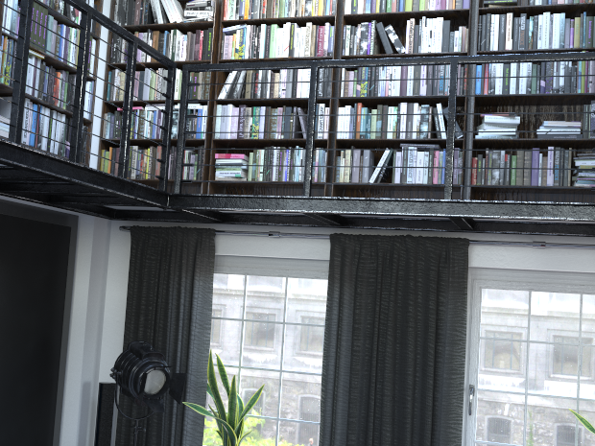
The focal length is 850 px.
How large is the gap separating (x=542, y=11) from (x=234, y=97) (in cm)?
213

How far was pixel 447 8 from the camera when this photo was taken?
5.63 m

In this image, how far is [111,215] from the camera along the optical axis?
6382mm

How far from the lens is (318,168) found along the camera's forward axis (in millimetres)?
5771

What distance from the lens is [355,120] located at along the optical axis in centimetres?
572

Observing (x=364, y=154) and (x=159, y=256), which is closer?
(x=364, y=154)

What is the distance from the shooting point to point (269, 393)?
20.1ft

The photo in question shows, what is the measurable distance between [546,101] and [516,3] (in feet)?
2.15

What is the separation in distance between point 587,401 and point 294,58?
2.98m

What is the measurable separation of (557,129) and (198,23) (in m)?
2.61

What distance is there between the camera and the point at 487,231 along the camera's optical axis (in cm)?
557

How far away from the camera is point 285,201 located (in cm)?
511

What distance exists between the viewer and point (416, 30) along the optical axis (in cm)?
566

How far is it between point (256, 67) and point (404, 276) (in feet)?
5.55

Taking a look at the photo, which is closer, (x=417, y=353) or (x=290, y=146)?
(x=417, y=353)

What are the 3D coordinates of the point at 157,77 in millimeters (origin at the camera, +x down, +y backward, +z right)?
(-1070, -6213, -1025)

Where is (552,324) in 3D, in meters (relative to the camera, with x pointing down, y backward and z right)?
(0.67, -5.61, 1.66)

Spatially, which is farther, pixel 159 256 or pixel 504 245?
pixel 159 256

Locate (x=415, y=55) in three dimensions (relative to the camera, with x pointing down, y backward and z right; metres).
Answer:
(-1.11, -5.65, 0.77)

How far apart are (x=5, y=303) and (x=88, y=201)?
0.85 meters

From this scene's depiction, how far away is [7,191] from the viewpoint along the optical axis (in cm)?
503
